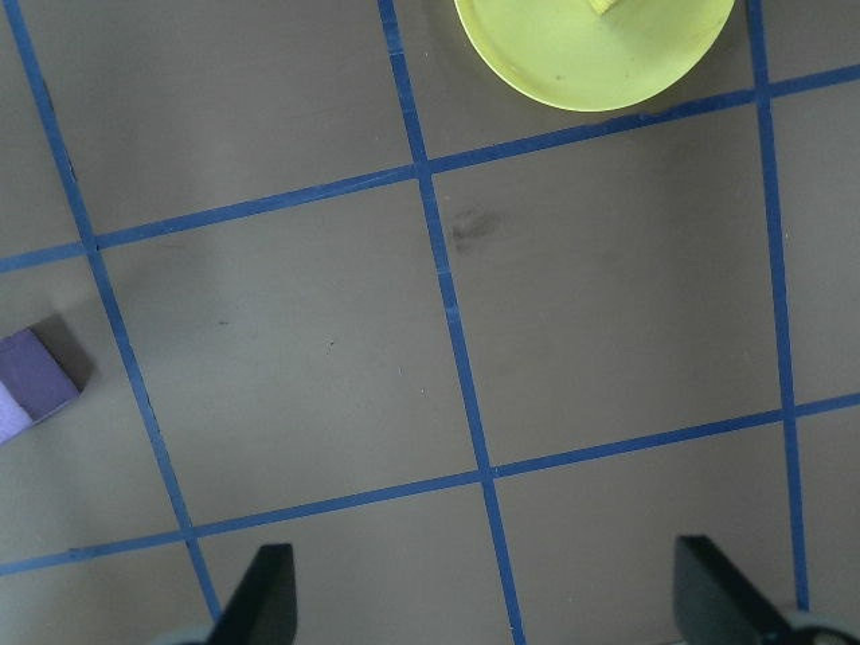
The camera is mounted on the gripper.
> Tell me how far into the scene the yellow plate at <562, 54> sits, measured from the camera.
41.3 centimeters
